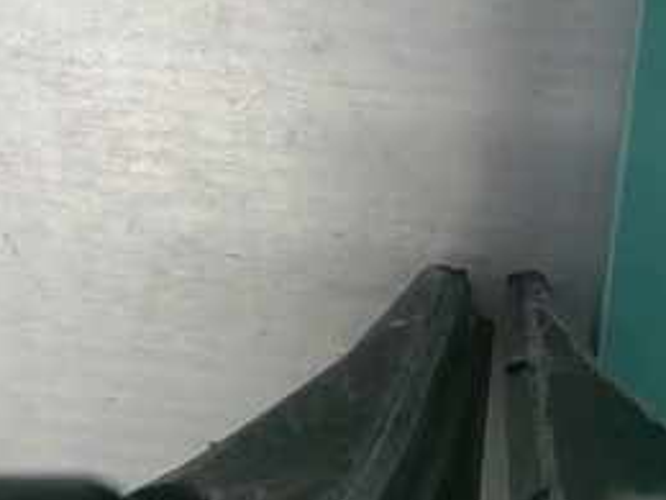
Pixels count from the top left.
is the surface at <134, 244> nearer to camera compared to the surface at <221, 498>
No

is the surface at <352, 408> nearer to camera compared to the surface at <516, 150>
Yes

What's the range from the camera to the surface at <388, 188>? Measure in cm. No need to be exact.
15

